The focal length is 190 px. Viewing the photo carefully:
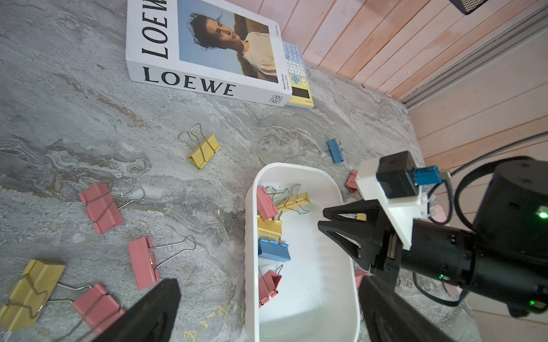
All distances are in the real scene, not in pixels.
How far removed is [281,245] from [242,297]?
8.8cm

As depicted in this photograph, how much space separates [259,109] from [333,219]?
23.7cm

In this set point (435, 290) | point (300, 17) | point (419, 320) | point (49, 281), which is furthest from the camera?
point (435, 290)

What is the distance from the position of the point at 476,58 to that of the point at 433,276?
0.687m

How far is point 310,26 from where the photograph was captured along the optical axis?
1.488 ft

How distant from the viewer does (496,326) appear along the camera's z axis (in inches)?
20.73

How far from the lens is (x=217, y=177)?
0.301 meters

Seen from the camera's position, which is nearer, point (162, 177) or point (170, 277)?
point (170, 277)

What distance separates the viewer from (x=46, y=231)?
19.7 cm

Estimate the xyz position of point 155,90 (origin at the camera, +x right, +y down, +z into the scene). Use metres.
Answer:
(-0.184, -0.117, 0.296)

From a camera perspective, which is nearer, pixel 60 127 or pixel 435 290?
pixel 60 127

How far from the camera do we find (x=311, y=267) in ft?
1.070

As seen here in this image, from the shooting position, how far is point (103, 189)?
0.218 m

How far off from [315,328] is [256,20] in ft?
1.736

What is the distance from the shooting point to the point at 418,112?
27.65 inches

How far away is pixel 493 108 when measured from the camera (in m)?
0.553

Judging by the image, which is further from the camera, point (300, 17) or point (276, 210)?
point (300, 17)

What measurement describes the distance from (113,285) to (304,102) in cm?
41.8

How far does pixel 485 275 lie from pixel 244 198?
0.276 metres

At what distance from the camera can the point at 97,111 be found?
252 mm

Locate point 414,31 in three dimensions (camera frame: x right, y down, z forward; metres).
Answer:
(0.353, -0.330, 0.500)

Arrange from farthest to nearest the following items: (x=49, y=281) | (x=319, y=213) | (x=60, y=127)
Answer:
1. (x=319, y=213)
2. (x=60, y=127)
3. (x=49, y=281)

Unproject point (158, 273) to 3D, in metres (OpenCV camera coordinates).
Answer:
(-0.141, 0.117, 0.229)
